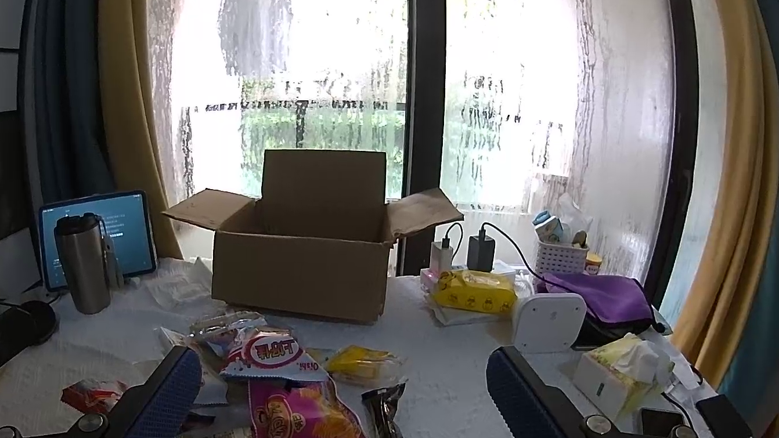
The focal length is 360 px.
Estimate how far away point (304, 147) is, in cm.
77.9
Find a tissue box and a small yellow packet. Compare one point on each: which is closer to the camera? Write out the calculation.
Tissue box: at (620, 376), depth ≈ 29.7 cm
Small yellow packet: at (365, 365), depth ≈ 39.7 cm
Compare the depths: 29.7 < 39.7
Closer to the camera: tissue box
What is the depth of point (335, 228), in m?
0.76
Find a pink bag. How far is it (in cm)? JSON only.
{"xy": [298, 423], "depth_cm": 29.0}
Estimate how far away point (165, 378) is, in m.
0.09
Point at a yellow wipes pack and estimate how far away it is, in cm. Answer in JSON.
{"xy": [472, 292], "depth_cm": 52.1}
